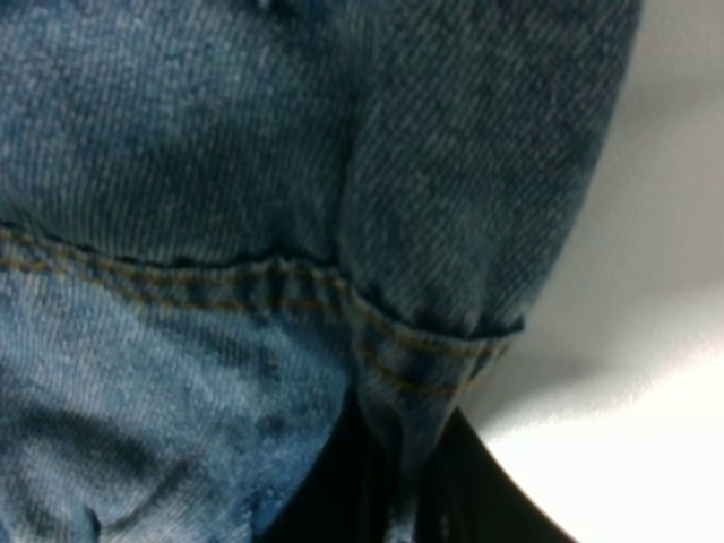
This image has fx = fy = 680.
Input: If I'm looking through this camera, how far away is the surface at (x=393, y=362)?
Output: Depth: 4in.
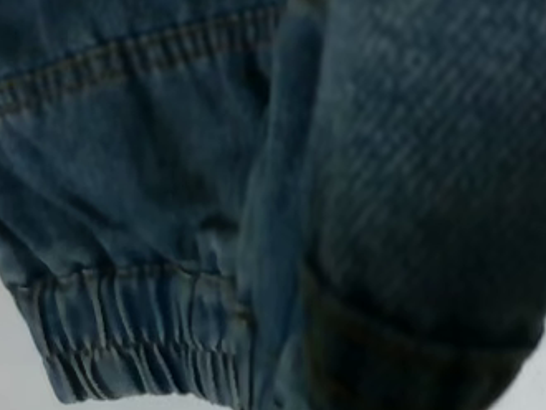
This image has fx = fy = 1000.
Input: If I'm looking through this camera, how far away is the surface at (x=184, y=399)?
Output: Depth: 12in.
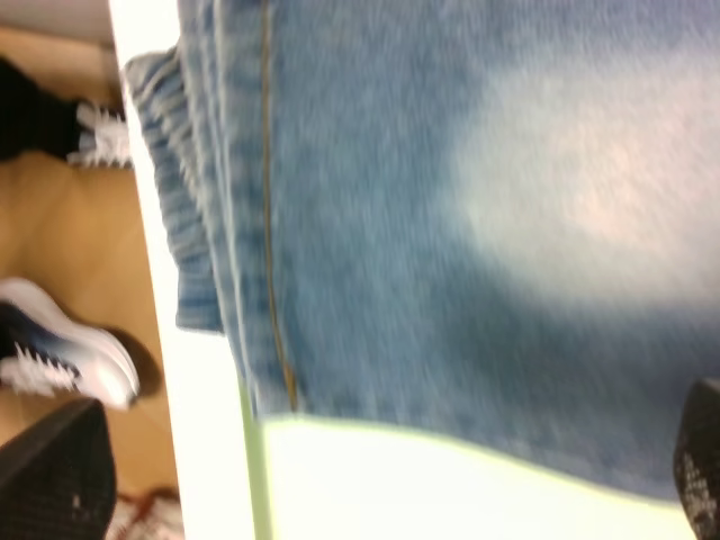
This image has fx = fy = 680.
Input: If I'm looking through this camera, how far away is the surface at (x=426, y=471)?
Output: Depth: 11in.
